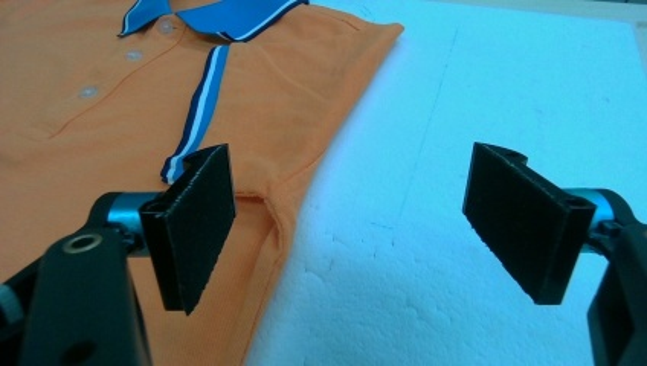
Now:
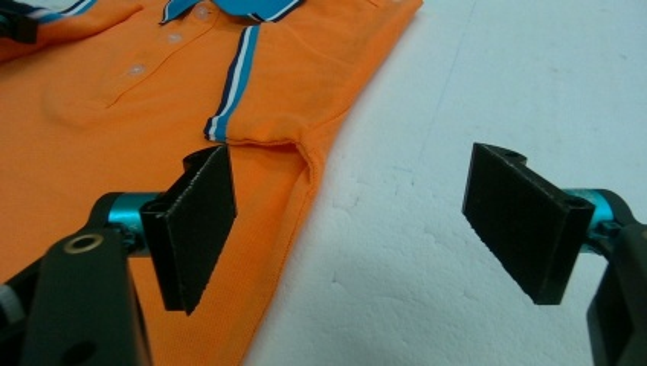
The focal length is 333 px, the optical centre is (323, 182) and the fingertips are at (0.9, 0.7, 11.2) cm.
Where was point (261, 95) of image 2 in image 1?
[228, 131]
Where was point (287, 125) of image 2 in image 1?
[255, 173]
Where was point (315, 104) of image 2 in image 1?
[286, 146]
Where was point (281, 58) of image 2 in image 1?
[251, 87]
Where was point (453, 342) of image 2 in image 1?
out of view
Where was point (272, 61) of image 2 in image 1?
[241, 90]
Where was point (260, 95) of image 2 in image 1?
[226, 131]
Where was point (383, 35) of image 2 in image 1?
[362, 66]
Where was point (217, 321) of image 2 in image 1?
out of view
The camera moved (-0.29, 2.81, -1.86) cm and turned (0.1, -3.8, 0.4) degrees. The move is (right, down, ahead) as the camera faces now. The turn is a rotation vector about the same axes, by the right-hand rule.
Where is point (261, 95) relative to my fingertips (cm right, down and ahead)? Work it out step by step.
In image 1: (228, 131)
Lens distortion: small
Corrected for the turn = (228, 131) rotated by (-0.1, 3.8, -0.4) degrees = (251, 133)
Parallax in y = 133 - 95 = 38 px
Pixels from centre = 133 - 182 = -49 px
Depth = (focal length * move down - pixels from centre * move ahead) / parallax = (333 * 2.81 - (-49) * (-1.86)) / 38 = (935.73 - 91.14) / 38 = 844.59 / 38 = 22.2 cm
Right of the camera = (x - centre x) * depth / focal length = (261 - 323) * 22.2 / 333 = -4.1 cm
Down from the camera = (y - centre y) * depth / focal length = (95 - 182) * 22.2 / 333 = -5.8 cm
Offset = (right, down, depth) - fingertips = (-4.1, -5.8, 22.2) - (0.9, 0.7, 11.2) = (-5.0, -6.5, 11.0) cm
Between the fingers? no
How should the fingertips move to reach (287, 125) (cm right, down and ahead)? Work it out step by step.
In image 1: (255, 173)
Lens distortion: small
Corrected for the turn = (255, 173) rotated by (-0.1, 3.8, -0.4) degrees = (278, 174)
Parallax in y = 174 - 125 = 49 px
Pixels from centre = 174 - 182 = -8 px
Depth = (focal length * move down - pixels from centre * move ahead) / parallax = (333 * 2.81 - (-8) * (-1.86)) / 49 = (935.73 - 14.88) / 49 = 920.85 / 49 = 18.8 cm
Right of the camera = (x - centre x) * depth / focal length = (287 - 323) * 18.8 / 333 = -2.0 cm
Down from the camera = (y - centre y) * depth / focal length = (125 - 182) * 18.8 / 333 = -3.2 cm
Offset = (right, down, depth) - fingertips = (-2.0, -3.2, 18.8) - (0.9, 0.7, 11.2) = (-2.9, -3.9, 7.6) cm
Between the fingers? no
